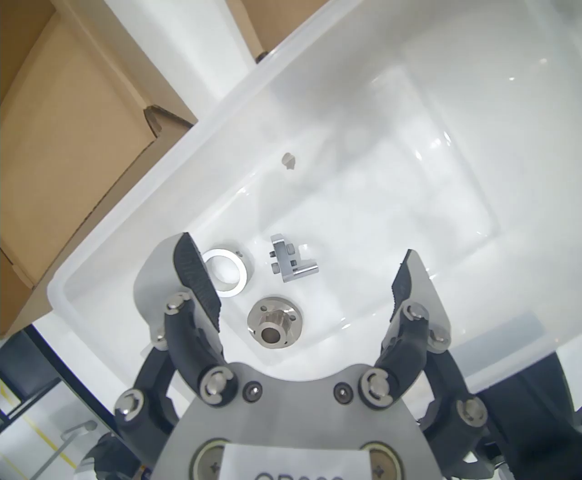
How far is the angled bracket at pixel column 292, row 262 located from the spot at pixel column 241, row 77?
Best guess: 15.4 cm.

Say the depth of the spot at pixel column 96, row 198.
The depth is 20.9 cm.

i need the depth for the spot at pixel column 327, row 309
The camera is 21.4 cm from the spot at pixel column 327, row 309.

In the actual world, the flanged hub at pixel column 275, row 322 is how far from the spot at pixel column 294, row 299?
Roughly 2.9 cm.

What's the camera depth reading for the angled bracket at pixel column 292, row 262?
The angled bracket at pixel column 292, row 262 sits about 18.9 cm away.

